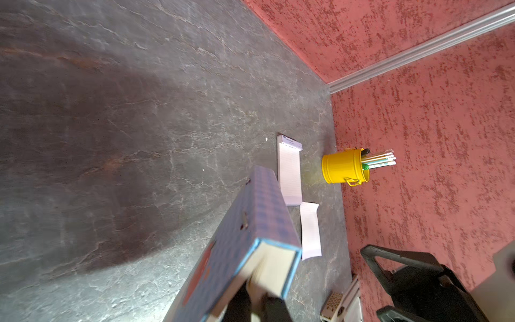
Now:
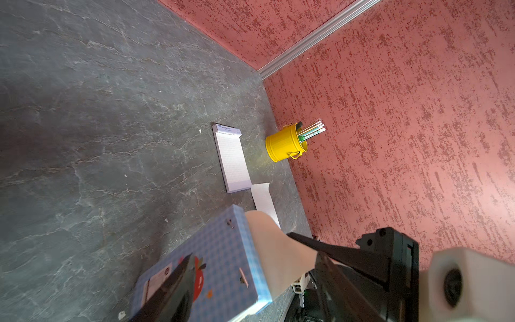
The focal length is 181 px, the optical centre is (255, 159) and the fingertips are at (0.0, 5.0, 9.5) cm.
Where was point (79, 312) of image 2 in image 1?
[153, 279]
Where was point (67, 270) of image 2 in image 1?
[151, 241]
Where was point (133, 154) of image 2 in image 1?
[212, 151]
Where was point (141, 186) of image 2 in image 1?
[212, 182]
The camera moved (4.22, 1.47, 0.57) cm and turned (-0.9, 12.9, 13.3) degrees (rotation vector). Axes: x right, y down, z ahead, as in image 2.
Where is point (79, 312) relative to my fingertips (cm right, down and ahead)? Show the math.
In image 1: (153, 279)
Lens distortion: small
Without the rotation = (153, 279) rotated by (0.9, -12.9, -13.3) degrees = (130, 321)
Parallax in x = 130 - 79 = 51 px
Pixels from centre = 130 - 255 = -125 px
Depth = (focal length * move right - pixels from centre * move ahead) / parallax = (181 * 4.22 - (-125) * 0.57) / 51 = (763.82 - (-71.25)) / 51 = 835.07 / 51 = 16.4 cm
Right of the camera ~ -16.0 cm
Down from the camera ~ 13.0 cm
From the fingertips = (right, down, depth) - fingertips = (-16.0, 13.0, 16.4) - (0.0, 5.0, 9.5) = (-16.0, 8.0, 6.9) cm
Between the fingers? no
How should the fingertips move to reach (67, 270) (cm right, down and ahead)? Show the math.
In image 1: (151, 241)
Lens distortion: small
Without the rotation = (151, 241) rotated by (0.9, -12.9, -13.3) degrees = (116, 281)
Parallax in x = 116 - 67 = 49 px
Pixels from centre = 116 - 255 = -139 px
Depth = (focal length * move right - pixels from centre * move ahead) / parallax = (181 * 4.22 - (-139) * 0.57) / 49 = (763.82 - (-79.23)) / 49 = 843.05 / 49 = 17.2 cm
Right of the camera ~ -18.0 cm
Down from the camera ~ 9.9 cm
From the fingertips = (right, down, depth) - fingertips = (-18.0, 9.9, 17.2) - (0.0, 5.0, 9.5) = (-18.0, 4.9, 7.7) cm
Between the fingers? no
